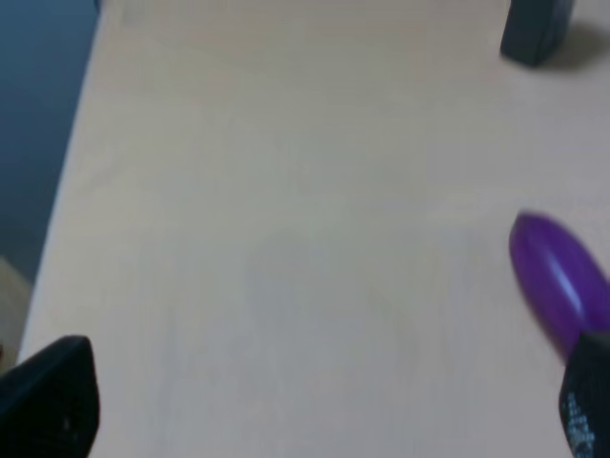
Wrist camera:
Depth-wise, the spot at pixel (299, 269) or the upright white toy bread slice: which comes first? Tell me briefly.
I don't see any upright white toy bread slice in this image.

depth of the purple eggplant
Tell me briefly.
I'd say 351 mm.

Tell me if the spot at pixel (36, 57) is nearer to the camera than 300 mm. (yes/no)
no

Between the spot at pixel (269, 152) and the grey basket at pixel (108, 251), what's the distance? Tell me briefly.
The camera can't see the grey basket from here.

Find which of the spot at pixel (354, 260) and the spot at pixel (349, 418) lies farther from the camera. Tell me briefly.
The spot at pixel (354, 260) is further.

